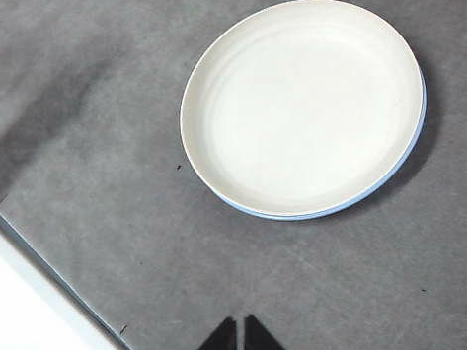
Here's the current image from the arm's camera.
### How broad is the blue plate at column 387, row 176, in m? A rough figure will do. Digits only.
0.20

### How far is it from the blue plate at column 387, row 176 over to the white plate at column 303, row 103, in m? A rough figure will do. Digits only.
0.11

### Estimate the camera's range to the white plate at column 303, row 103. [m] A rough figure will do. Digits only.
0.40

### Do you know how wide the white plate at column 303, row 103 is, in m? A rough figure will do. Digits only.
0.20

